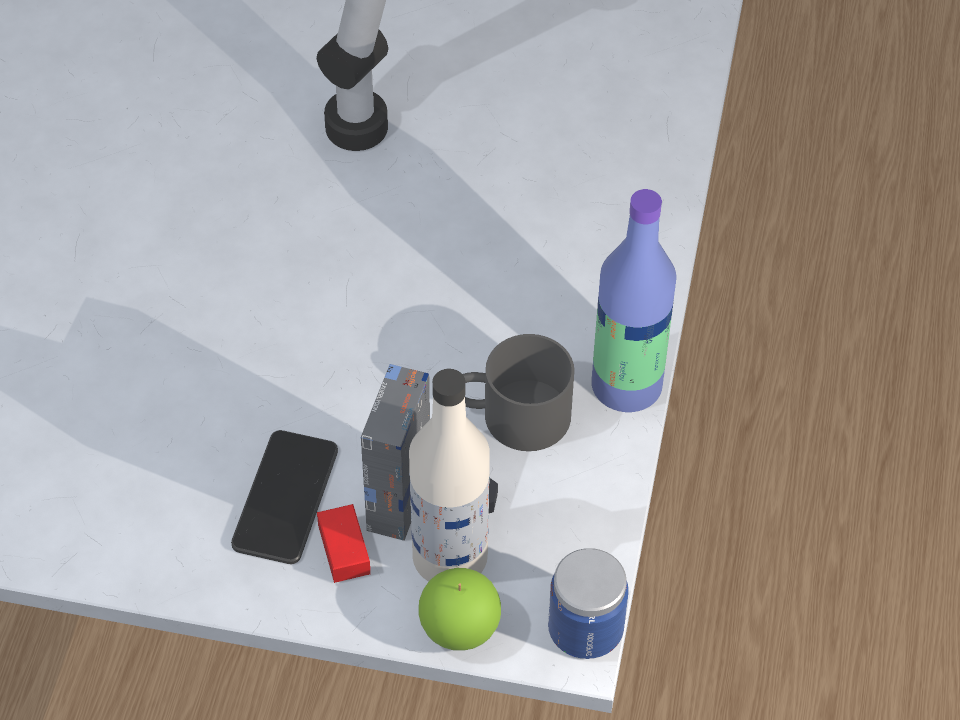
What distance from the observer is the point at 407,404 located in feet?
7.04

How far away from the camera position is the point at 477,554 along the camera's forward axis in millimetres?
2195

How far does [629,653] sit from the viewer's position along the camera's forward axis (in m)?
3.15

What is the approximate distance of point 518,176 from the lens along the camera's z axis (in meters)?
2.54

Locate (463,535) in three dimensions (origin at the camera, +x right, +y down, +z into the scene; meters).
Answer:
(-0.016, 0.169, 2.148)

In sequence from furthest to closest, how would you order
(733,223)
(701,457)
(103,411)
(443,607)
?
(733,223)
(701,457)
(103,411)
(443,607)

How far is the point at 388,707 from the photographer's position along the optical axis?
309.5 centimetres

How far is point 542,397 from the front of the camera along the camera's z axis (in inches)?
92.75

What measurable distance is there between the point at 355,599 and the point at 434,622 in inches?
4.45

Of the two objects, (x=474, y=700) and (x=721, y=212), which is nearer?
(x=474, y=700)

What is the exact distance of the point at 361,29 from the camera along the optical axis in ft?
7.89

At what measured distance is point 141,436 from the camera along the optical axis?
7.637 ft

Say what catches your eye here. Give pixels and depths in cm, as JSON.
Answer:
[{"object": "box", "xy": [392, 449], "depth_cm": 212.4}]

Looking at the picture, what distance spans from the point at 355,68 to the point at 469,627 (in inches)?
26.37

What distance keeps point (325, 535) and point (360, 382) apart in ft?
0.69

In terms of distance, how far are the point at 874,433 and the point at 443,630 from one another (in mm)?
1397

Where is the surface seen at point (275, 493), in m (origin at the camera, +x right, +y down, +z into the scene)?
(-0.209, 0.137, 2.278)

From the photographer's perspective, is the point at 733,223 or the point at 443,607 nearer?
the point at 443,607
